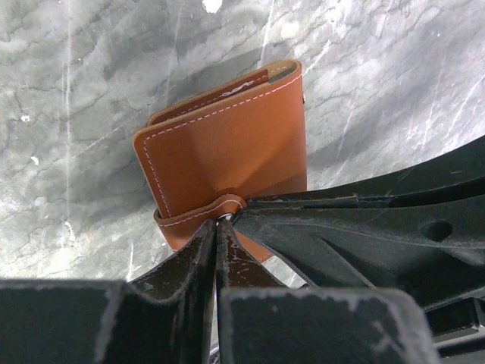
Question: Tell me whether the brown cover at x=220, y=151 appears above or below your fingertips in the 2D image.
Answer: above

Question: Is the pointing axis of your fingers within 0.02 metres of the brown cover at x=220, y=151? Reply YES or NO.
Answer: NO

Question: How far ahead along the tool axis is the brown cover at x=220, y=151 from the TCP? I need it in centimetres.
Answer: 1.2 centimetres

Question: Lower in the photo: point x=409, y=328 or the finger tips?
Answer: point x=409, y=328

